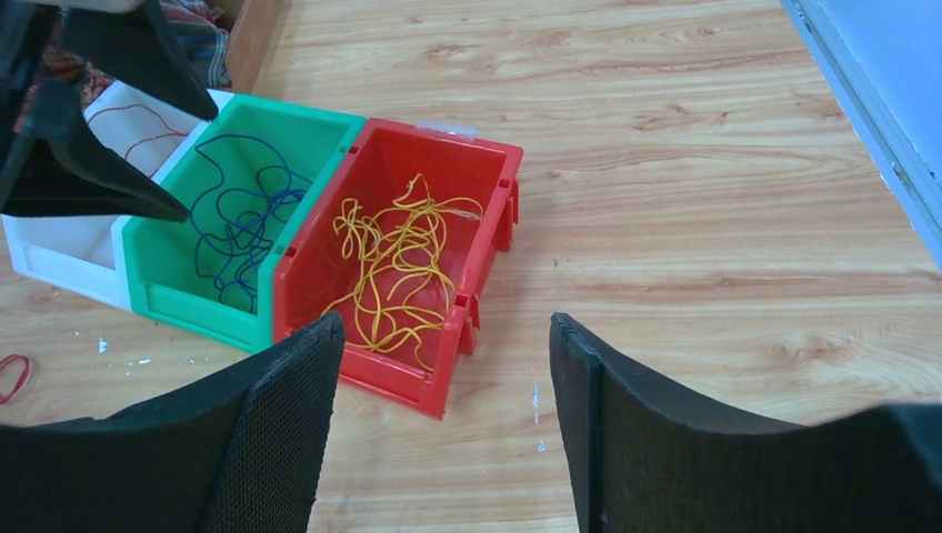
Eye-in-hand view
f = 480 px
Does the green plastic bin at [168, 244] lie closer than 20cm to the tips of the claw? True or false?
false
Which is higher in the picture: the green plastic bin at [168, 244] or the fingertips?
the green plastic bin at [168, 244]
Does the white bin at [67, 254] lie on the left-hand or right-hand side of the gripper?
left
